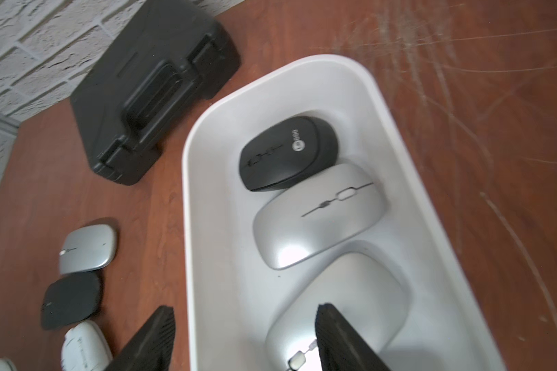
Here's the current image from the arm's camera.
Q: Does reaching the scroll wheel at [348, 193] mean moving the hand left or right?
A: right
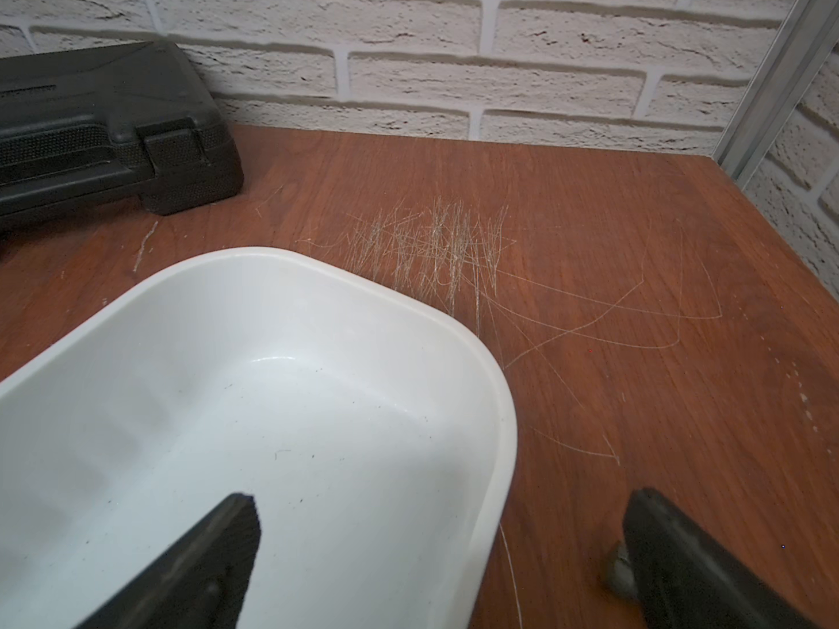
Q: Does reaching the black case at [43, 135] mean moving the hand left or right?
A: left
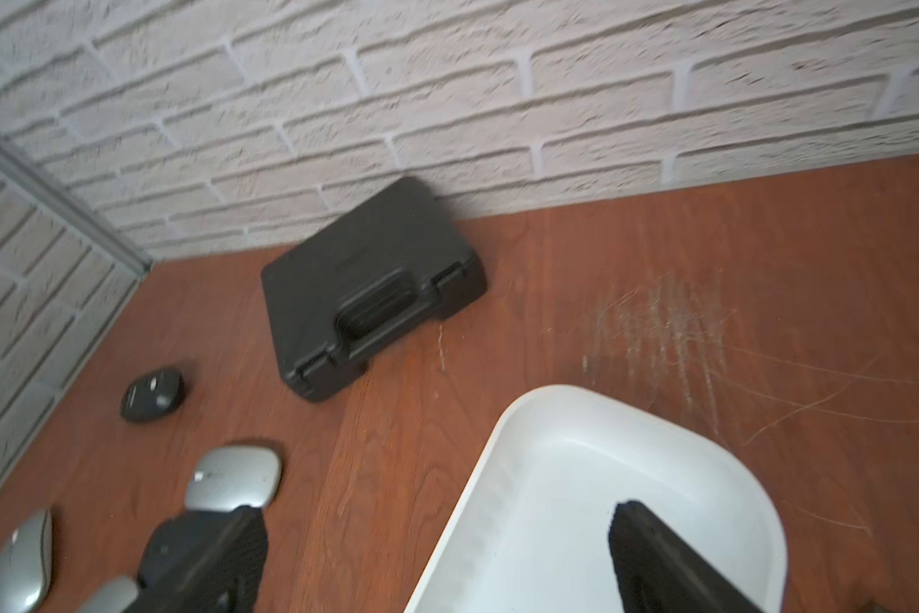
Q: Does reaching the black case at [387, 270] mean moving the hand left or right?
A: left
